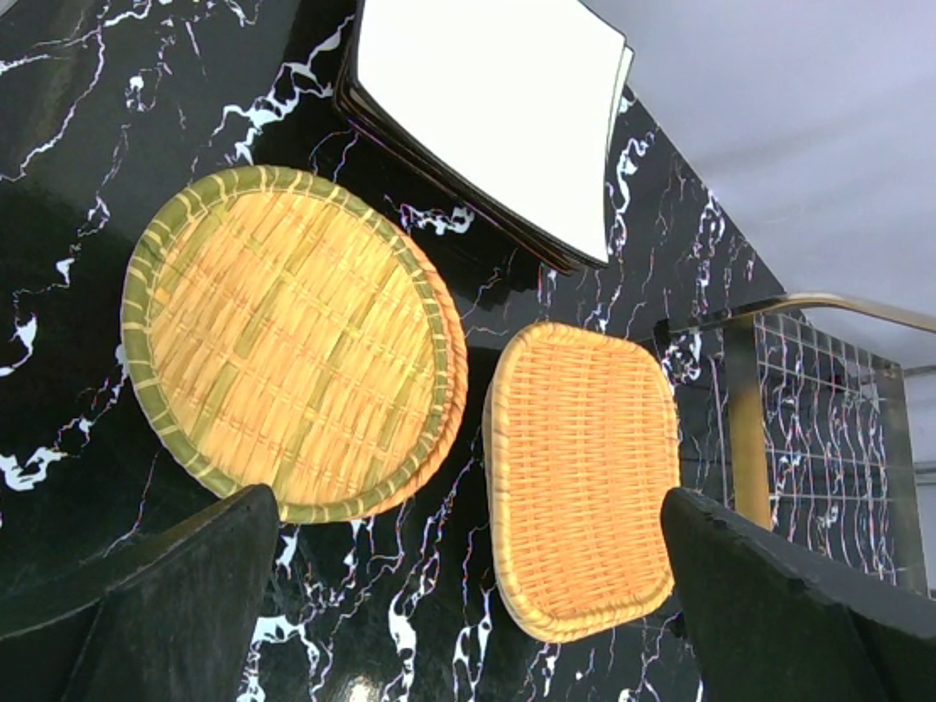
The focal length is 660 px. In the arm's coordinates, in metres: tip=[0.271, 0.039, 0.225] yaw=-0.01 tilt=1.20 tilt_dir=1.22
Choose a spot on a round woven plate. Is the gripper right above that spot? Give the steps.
Round woven plate: at (294, 341)
Going straight down, the gripper lands at: (181, 520)
Offset right in the image ≈ 0.039 m
Offset up in the image ≈ 0.091 m
Image right, in the arm's axes = (cos(yaw), sin(yaw)) = (cos(-0.01), sin(-0.01)) = (1.000, -0.010)
Image up, in the arm's axes = (-sin(yaw), cos(yaw)) = (0.010, 1.000)
Move = offset right × image right + offset up × image up = 0.039 × (1.000, -0.010) + 0.091 × (0.010, 1.000) = (0.040, 0.091) m
Target = tip + move = (0.271, 0.039) + (0.040, 0.091) = (0.311, 0.130) m
Distance to move = √(0.040² + 0.091²) = 0.099 m
Lined up (within 0.02 m)? 0.099 ≥ 0.02, so no
